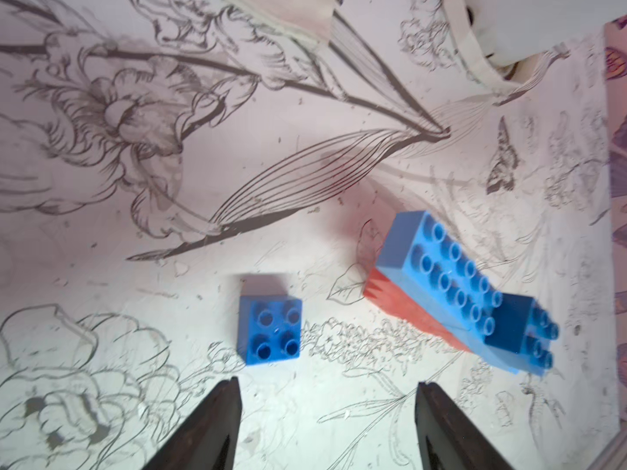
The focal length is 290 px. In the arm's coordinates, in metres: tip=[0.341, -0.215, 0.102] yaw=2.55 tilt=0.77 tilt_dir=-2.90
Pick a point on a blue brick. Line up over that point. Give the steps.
Blue brick: at (270, 314)
Going straight down, the gripper lands at: (258, 344)
Offset right in the image ≈ 0.006 m
Offset up in the image ≈ 0.014 m
Image right, in the arm's axes = (cos(yaw), sin(yaw)) = (cos(2.55), sin(2.55)) = (-0.830, 0.558)
Image up, in the arm's axes = (-sin(yaw), cos(yaw)) = (-0.558, -0.830)
Move = offset right × image right + offset up × image up = 0.006 × (-0.830, 0.558) + 0.014 × (-0.558, -0.830) = (-0.013, -0.008) m
Target = tip + move = (0.341, -0.215) + (-0.013, -0.008) = (0.328, -0.223) m
Distance to move = √((-0.013)² + (-0.008)²) = 0.015 m
Lined up before moving (within 0.02 m)? 0.015 < 0.02, so yes
